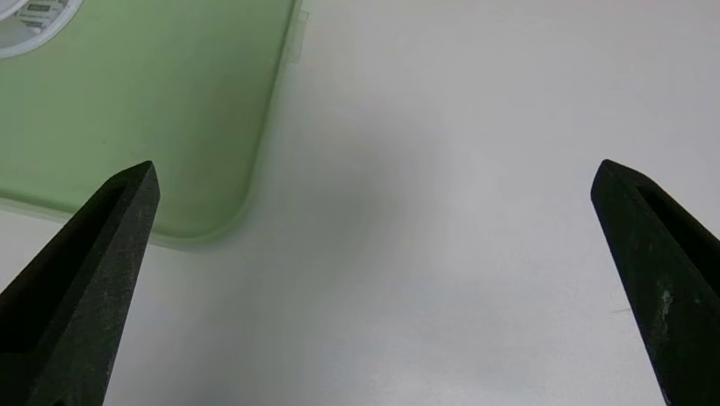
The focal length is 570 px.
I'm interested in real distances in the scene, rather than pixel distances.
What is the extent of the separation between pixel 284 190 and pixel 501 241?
11.5 cm

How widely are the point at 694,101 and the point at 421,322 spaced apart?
187mm

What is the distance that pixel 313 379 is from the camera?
0.281 metres

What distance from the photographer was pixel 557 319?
0.948 ft

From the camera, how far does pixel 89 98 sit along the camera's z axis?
302mm

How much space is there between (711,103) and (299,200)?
0.224 m

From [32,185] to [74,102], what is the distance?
5.0 cm

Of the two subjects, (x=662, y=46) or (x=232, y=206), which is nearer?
(x=232, y=206)

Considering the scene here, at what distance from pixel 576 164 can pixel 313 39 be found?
0.510 ft

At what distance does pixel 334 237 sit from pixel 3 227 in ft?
0.577

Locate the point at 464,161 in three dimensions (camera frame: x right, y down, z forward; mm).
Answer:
(54, -22, 303)

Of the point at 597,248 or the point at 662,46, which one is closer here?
the point at 597,248

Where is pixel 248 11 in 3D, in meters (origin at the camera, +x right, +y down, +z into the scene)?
(-0.062, -0.106, 0.313)

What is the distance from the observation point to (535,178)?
0.990 ft

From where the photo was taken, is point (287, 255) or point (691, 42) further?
point (691, 42)

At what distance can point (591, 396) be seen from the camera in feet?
0.928

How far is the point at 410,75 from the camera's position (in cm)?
31.1

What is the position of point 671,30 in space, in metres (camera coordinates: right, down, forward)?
(0.168, -0.094, 0.319)

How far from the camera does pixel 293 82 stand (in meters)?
0.308

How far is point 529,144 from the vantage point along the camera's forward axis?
1.001 feet

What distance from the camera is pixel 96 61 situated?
0.306 metres
